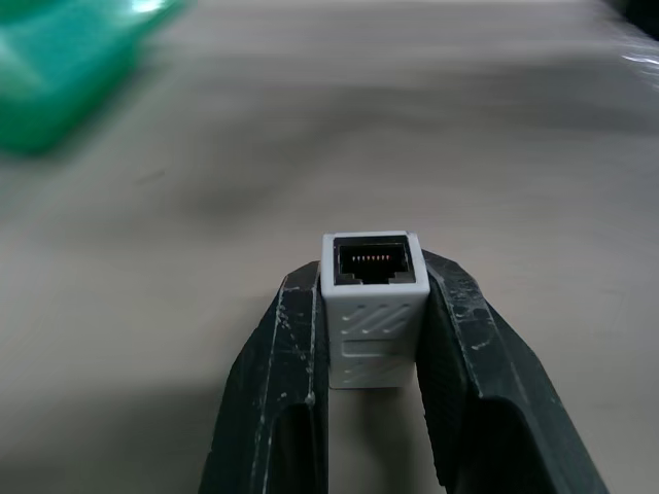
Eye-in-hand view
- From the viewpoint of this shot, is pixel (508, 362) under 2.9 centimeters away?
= No.
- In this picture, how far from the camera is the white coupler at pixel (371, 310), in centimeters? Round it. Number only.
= 8
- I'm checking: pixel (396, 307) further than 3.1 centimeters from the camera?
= Yes.
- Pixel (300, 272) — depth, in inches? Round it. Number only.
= 3
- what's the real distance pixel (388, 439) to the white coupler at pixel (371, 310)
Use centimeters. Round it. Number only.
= 3
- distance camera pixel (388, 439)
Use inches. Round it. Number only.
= 3
